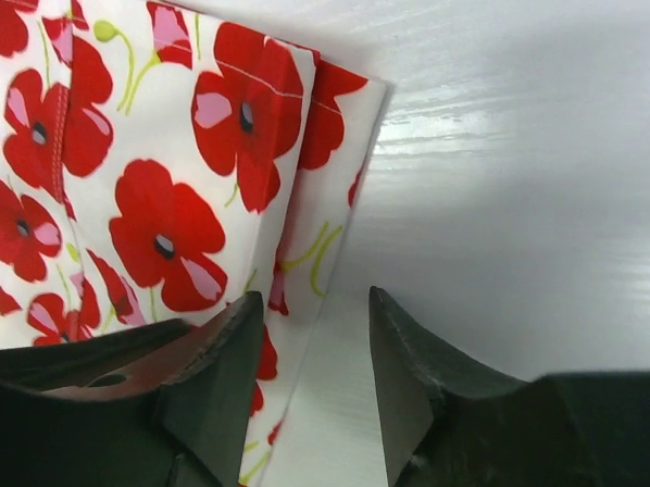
nearer item, the surface at (624, 428) vs the surface at (605, 315) - the surface at (624, 428)
line length the surface at (605, 315) to the surface at (487, 151) - 0.054 metres
camera-to-surface at (79, 392) distance - 0.066 metres
point-to-point distance the surface at (79, 392)–the surface at (446, 199) - 0.102 metres
depth at the surface at (446, 199) - 0.126 metres
depth difference (the surface at (228, 235) farther than the surface at (487, 151)) - 0.039 metres
the surface at (386, 170) distance to camera - 0.134 metres
